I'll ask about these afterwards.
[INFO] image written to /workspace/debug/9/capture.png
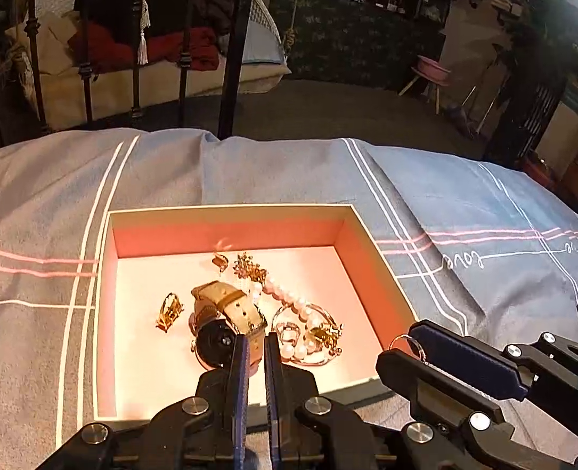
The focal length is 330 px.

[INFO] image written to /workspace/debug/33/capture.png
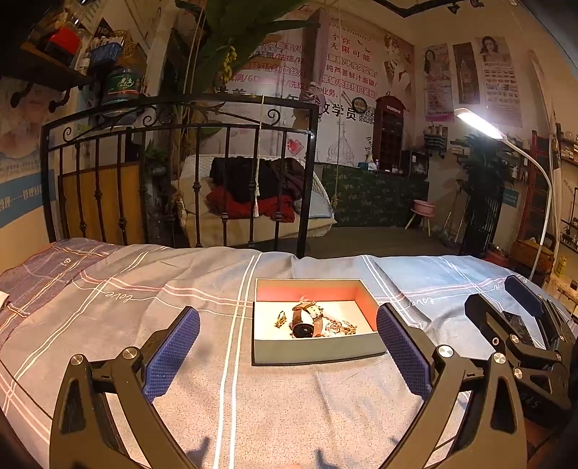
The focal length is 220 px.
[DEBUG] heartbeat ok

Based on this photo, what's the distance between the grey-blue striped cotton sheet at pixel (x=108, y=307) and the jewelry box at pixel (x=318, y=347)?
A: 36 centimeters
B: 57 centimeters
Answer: A
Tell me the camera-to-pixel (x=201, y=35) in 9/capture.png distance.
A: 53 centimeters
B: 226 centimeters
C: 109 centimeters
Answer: C
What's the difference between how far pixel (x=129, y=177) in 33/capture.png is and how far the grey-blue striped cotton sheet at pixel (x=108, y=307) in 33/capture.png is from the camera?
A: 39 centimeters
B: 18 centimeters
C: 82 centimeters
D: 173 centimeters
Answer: A
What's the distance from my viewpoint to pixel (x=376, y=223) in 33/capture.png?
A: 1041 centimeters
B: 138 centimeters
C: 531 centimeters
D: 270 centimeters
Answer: D
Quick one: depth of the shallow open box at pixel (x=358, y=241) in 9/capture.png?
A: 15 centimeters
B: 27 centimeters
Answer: B
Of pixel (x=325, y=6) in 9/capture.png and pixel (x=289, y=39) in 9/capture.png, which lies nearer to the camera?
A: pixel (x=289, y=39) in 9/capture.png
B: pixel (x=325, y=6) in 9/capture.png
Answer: A
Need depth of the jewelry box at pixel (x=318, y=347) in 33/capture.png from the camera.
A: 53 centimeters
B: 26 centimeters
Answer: B
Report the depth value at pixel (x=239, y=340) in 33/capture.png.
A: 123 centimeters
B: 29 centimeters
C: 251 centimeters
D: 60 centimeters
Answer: B
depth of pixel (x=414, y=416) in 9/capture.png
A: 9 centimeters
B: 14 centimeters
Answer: A
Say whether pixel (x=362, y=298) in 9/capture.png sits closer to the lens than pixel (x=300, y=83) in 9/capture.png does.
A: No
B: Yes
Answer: B
